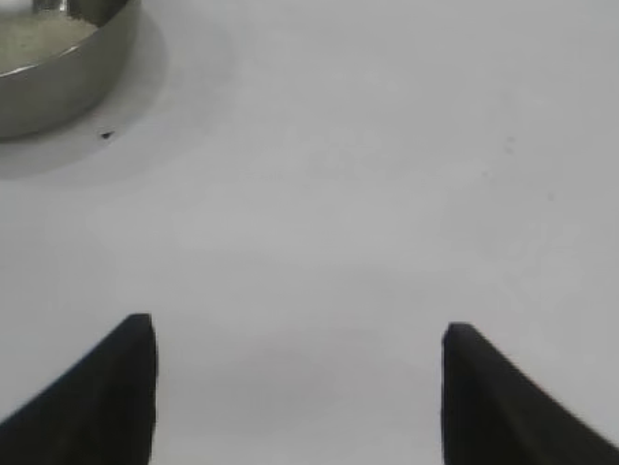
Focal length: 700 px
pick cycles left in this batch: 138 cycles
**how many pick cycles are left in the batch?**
138 cycles

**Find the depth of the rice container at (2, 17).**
466 mm

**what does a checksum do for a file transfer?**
It lets you check that the data arrived without being corrupted or changed.

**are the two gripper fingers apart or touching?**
Apart, wide open

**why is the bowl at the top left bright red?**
It isn't red, it's silvery metal

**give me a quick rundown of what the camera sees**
A mostly bare whitish surface, with part of a round metal bowl cut off at the top left corner and a small dark speck beside it. Two dark gripper fingers poke in from the bottom left and bottom right. The image is a bit blurry.

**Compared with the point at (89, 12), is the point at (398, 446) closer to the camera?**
yes

